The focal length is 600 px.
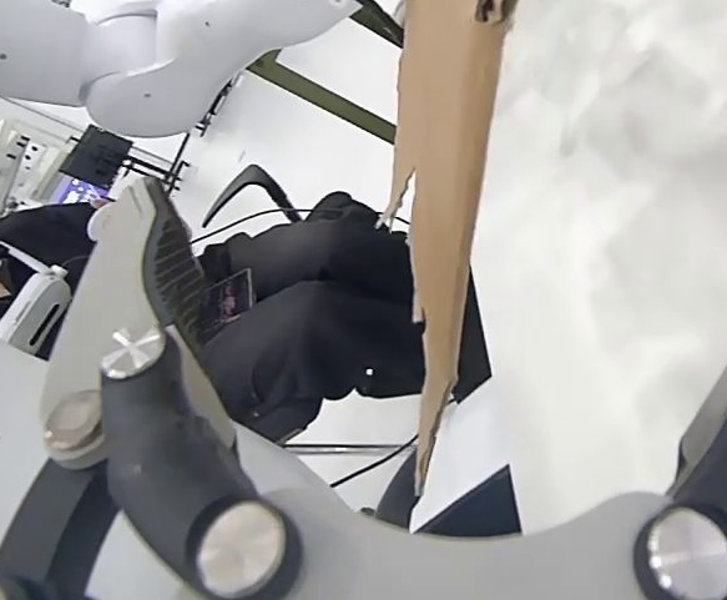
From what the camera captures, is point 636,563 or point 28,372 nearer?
point 636,563

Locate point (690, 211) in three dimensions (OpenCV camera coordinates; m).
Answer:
(0.150, -0.036, 0.261)

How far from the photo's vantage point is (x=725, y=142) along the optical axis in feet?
0.813

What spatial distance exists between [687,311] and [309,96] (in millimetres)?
588

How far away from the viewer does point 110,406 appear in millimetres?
86

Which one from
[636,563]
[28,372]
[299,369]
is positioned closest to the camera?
[636,563]

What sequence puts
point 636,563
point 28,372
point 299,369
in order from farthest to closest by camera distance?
1. point 299,369
2. point 28,372
3. point 636,563

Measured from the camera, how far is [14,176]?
208.60 inches

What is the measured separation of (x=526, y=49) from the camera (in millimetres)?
456

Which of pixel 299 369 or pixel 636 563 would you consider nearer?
pixel 636 563

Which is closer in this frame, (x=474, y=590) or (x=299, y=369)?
(x=474, y=590)

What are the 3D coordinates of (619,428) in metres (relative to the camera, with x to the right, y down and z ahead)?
(0.112, 0.061, 0.274)

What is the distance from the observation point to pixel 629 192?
0.996ft

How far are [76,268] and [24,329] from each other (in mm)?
122

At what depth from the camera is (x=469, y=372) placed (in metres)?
0.997

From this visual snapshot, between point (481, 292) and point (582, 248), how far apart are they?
4.09 inches

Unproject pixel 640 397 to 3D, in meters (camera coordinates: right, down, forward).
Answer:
(0.120, 0.047, 0.266)

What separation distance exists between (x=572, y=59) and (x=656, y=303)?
208 millimetres

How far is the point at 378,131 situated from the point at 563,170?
1.509 ft

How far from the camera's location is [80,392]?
9.4 cm

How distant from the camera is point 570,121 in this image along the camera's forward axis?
14.60 inches

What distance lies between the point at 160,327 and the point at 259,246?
3.335ft

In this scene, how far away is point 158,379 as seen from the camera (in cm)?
8.8
